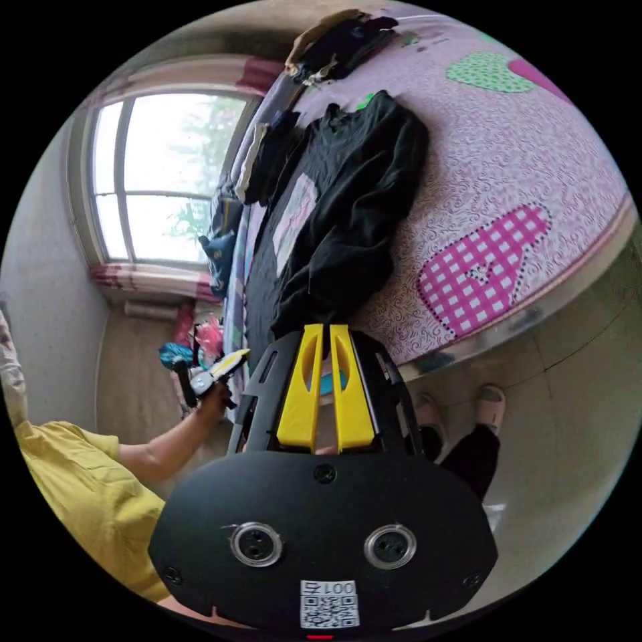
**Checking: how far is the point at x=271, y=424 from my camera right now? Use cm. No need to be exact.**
Approx. 6 centimeters.

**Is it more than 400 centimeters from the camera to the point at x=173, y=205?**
No.

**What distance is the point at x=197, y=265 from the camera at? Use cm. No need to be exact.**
Approx. 238 centimeters.

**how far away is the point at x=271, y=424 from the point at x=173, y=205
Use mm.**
Approx. 2715 millimeters.

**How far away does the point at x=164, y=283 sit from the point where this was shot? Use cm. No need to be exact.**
Approx. 201 centimeters.

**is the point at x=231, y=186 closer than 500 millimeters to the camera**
No.

